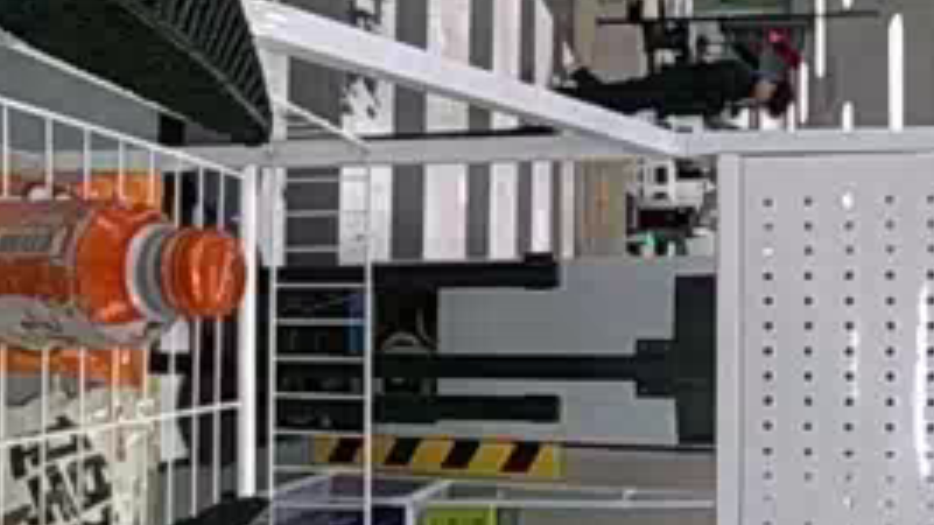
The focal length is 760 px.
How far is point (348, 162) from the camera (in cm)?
55.1
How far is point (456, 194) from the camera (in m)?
3.090
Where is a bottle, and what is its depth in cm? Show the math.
Pixel: (64, 274)
Edge pixels: (92, 204), (92, 348)
Span in the image = 348 - 204 = 144 px
Physical span ≈ 6.1 cm
Depth = focal length · physical span / span in the image = 760 · 6.1 / 144 = 32.2 cm
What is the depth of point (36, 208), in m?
0.320
